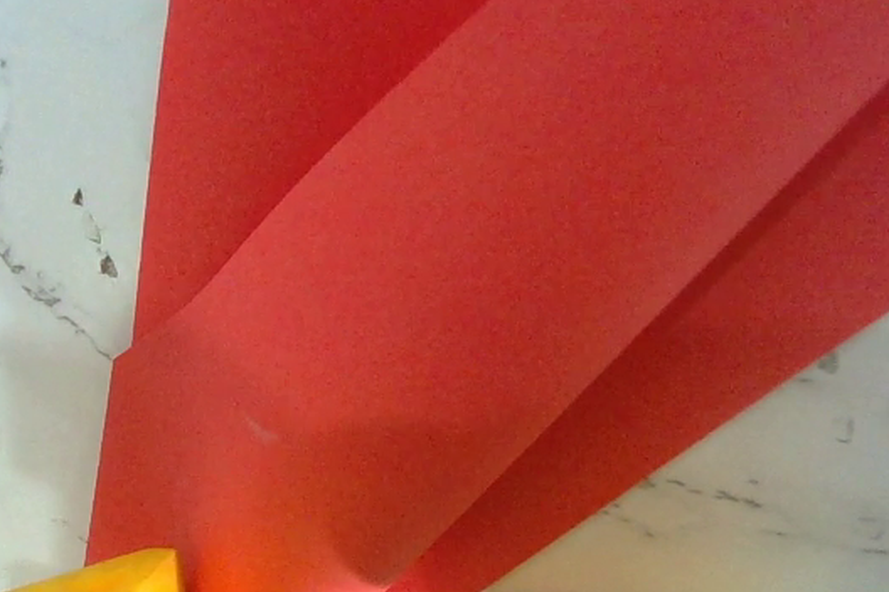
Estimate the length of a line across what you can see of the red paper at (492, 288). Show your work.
True size ≈ 3.2 cm
Edge pixels: (342, 139), (588, 383)
Apparent size = sqrt((588 - 342)^2 + (383 - 139)^2) = 346 px
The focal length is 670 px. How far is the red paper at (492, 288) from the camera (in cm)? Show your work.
Distance = focal length * true size / apparent size = 670 * 3.2 / 346 = 6.2 cm
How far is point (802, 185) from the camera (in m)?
0.050
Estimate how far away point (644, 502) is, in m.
0.065
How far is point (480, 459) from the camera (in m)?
0.067
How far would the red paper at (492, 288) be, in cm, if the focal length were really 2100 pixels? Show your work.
Distance = focal length * true size / apparent size = 2100 * 3.2 / 346 = 19.4 cm
